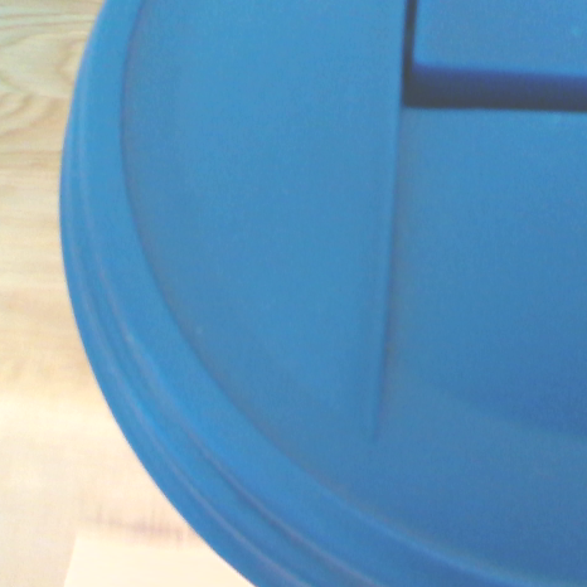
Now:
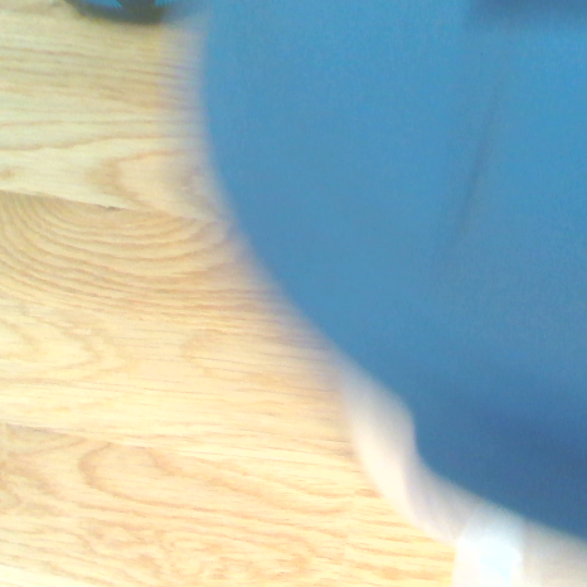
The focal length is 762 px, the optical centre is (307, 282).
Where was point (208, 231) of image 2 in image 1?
[3, 101]
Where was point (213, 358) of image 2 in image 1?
[7, 209]
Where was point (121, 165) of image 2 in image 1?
out of view
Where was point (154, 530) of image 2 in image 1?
out of view
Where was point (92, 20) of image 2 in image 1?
out of view
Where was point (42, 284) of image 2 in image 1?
out of view
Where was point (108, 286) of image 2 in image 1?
out of view
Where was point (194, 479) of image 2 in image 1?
out of view
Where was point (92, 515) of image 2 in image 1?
out of view
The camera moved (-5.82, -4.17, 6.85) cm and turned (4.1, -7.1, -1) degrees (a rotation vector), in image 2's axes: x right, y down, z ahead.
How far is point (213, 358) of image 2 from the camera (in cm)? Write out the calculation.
Match in image 1: (7, 209)
Lens distortion: small
Corrected for the turn = (7, 209) rotated by (-4.1, 7.1, 1) degrees = (113, 261)
Disparity in x = 113 - 213 = -100 px
Pixels from centre = 113 - 307 = -194 px
Depth = (focal length · move right - pixels from centre · move ahead) / disparity = (762 · (-5.82) - (-194) · 6.85) / (-100) = (-4434.84 - (-1328.9)) / (-100) = -3105.94 / (-100) = 31.1 cm
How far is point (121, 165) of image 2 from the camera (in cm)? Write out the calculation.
Match in image 1: out of view, so can't triangulate
Depth ≈ 36.1 cm
